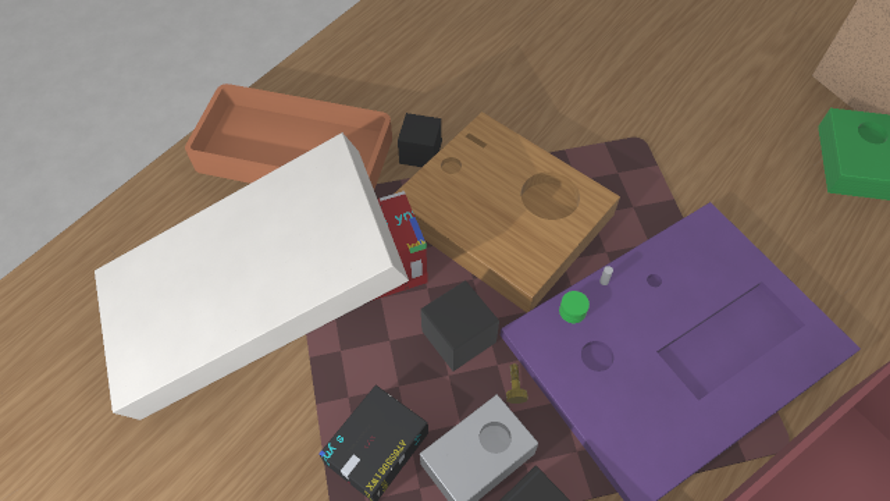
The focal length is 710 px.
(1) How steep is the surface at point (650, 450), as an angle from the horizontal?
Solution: 0 degrees.
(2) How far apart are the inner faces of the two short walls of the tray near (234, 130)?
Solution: 146 mm.
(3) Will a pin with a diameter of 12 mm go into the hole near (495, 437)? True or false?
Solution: True.
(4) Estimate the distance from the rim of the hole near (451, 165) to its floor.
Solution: 6 mm.
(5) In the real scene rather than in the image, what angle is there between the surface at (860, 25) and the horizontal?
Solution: 90 degrees.
